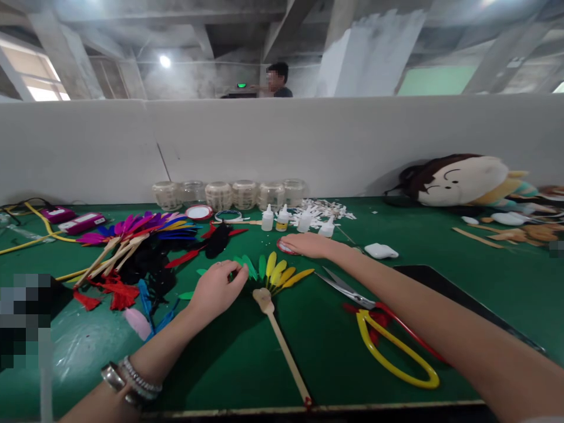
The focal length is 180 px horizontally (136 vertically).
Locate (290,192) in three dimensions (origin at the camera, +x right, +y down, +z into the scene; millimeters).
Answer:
(23, -87, 659)

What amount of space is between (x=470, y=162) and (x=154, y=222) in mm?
897

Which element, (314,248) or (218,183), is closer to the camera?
(314,248)

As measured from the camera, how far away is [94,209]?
0.525 m

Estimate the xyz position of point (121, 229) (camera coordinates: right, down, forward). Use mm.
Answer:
(-416, 62, 398)

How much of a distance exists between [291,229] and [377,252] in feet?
0.635

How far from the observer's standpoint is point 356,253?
1.152 ft

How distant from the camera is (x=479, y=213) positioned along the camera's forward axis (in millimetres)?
741

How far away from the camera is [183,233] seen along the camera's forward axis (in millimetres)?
429

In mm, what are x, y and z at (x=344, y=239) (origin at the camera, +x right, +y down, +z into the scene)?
(150, 93, 521)

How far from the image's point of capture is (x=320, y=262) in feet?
1.360

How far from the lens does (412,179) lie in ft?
2.442

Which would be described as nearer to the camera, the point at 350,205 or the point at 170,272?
the point at 170,272

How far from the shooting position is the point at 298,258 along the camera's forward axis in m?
0.419

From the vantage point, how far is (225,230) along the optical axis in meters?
0.474

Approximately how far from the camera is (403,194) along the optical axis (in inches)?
31.33

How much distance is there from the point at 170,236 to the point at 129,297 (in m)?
0.188

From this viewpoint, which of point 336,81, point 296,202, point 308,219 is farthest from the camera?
point 336,81

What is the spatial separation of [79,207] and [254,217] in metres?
0.658

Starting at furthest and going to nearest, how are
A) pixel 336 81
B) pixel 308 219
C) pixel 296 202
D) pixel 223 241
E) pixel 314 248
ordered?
pixel 336 81 → pixel 296 202 → pixel 308 219 → pixel 223 241 → pixel 314 248

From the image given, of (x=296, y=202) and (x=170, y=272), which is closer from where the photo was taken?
(x=170, y=272)

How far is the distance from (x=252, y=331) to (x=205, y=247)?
23.0 centimetres

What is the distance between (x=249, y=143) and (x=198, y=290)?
0.569 metres
